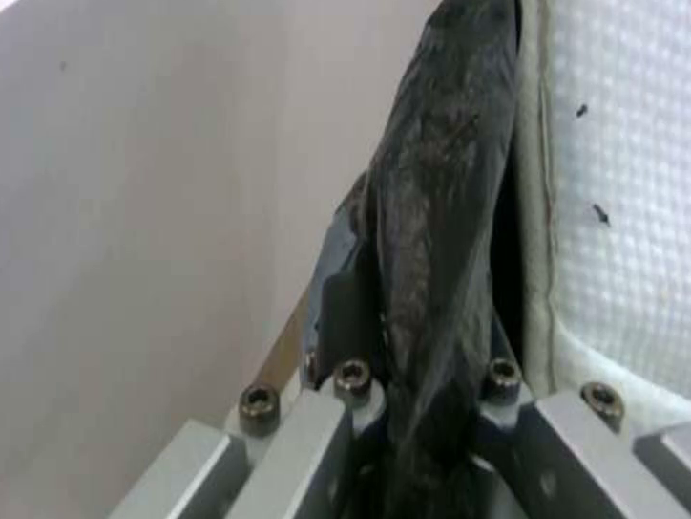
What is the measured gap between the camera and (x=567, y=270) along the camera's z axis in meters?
0.129

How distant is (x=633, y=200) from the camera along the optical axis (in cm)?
12.8

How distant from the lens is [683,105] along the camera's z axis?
0.126 m

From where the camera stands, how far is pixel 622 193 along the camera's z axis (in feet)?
0.416
